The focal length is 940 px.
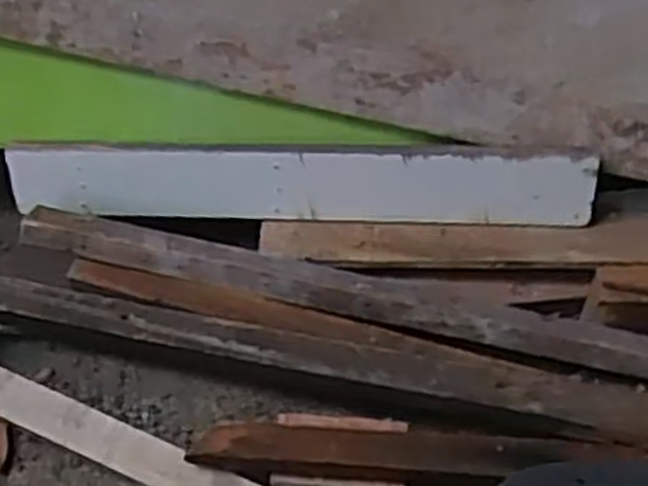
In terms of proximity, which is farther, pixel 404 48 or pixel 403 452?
pixel 404 48

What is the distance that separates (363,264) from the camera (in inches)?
31.08

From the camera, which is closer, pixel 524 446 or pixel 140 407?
pixel 524 446

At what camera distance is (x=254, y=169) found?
0.802 m

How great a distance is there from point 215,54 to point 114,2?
0.095 metres

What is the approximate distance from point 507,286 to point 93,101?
387 millimetres

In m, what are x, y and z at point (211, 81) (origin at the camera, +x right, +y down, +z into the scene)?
(-0.096, -0.138, 0.803)

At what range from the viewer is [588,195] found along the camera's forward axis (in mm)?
796

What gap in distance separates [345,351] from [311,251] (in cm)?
11.1

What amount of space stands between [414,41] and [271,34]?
0.119 m

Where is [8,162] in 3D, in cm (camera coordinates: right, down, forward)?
(-27.5, -7.1, 81.1)

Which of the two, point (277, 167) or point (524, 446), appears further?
point (277, 167)

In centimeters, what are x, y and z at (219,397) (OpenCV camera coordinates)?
(-8.4, 12.5, 75.1)

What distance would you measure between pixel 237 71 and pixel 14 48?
192 mm

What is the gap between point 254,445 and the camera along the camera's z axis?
667 mm

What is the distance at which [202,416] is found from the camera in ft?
2.430

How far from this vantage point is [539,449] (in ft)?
2.219

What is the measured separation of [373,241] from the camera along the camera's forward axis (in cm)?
80.5

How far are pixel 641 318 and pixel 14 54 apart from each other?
1.842ft

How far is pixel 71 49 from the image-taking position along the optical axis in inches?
31.40

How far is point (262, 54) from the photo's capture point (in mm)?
800
